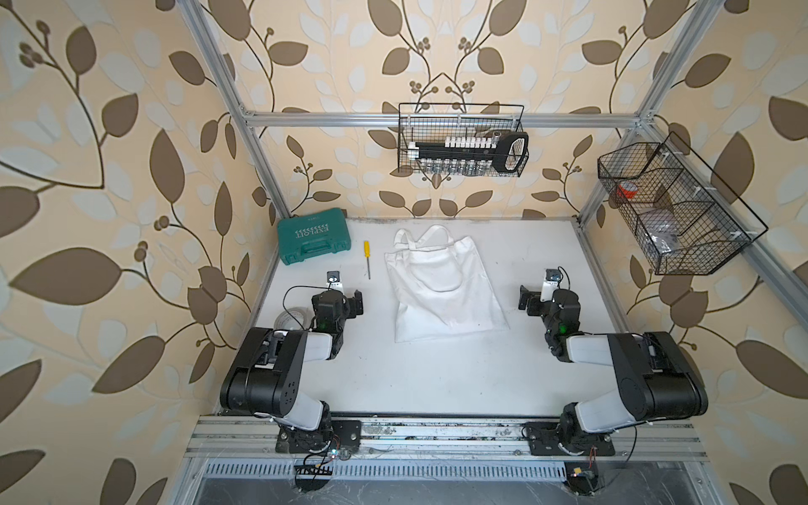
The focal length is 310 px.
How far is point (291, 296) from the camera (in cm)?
77.1
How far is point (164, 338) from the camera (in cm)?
67.5
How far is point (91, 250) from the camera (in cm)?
52.5
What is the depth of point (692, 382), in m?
0.45
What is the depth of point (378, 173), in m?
1.10
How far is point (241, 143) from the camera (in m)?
0.97
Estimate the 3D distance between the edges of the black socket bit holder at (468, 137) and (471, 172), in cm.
10.2
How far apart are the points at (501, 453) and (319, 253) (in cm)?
79.8
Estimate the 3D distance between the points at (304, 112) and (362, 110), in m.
0.17
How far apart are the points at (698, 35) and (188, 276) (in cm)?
136.5
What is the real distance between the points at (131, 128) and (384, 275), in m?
0.71
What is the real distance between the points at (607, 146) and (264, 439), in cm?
130.9
